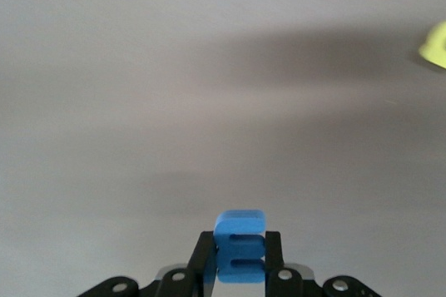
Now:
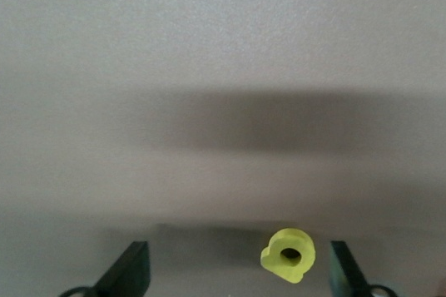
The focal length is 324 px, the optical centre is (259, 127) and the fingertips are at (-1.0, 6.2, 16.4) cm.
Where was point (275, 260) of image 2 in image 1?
[440, 52]
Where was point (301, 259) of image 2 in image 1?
out of view
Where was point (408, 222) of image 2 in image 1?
out of view
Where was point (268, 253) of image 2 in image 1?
[433, 45]
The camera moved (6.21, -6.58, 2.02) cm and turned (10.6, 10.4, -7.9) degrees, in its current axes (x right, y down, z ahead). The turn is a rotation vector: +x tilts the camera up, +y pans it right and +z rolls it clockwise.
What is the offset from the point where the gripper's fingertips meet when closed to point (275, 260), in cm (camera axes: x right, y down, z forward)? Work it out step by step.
Same point in image 1: (440, 52)
Lens distortion: small
Corrected for the turn = (440, 52) rotated by (-10.6, -10.4, 7.9) degrees = (371, 136)
Shift in y = 136 - 260 = -124 px
Pixels from centre = 136 - 127 = 9 px
Depth = (focal length * move down - pixels from centre * move ahead) / shift = (324 * (-6.58) - 9 * 2.02) / (-124) = (-2131.92 - 18.18) / (-124) = -2150.1 / (-124) = 17.3 cm
Right of the camera = (x - centre x) * depth / focal length = (275 - 259) * 17.3 / 324 = 0.9 cm
Down from the camera = (y - centre y) * depth / focal length = (260 - 127) * 17.3 / 324 = 7.1 cm
Offset = (right, down, depth) - fingertips = (0.9, 7.1, 17.3) - (-1.0, 6.2, 16.4) = (1.9, 0.9, 0.9) cm
Is that point where the fingertips would close? maybe
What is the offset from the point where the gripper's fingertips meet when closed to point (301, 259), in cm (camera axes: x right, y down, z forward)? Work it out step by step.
Same point in image 1: out of view, so can't triangulate
Estimated depth ≈ 16.7 cm
Right of the camera = (x - centre x) * depth / focal length = (301 - 259) * 16.7 / 324 = 2.2 cm
Down from the camera = (y - centre y) * depth / focal length = (259 - 127) * 16.7 / 324 = 6.8 cm
Offset = (right, down, depth) - fingertips = (2.2, 6.8, 16.7) - (-1.0, 6.2, 16.4) = (3.2, 0.6, 0.3) cm
Is that point where the fingertips would close? maybe
